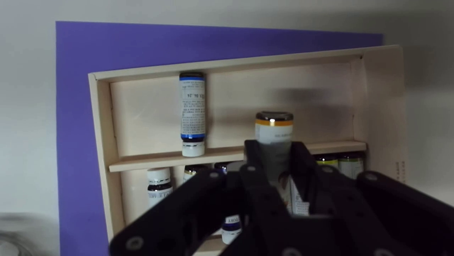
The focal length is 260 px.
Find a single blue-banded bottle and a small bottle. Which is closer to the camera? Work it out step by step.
Single blue-banded bottle: at (192, 110), depth ≈ 23.9 cm
Small bottle: at (273, 133), depth ≈ 16.1 cm
Comparison: 16.1 < 23.9
Answer: small bottle
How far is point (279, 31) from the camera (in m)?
0.262
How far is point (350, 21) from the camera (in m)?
0.263
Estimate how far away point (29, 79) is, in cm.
26.2
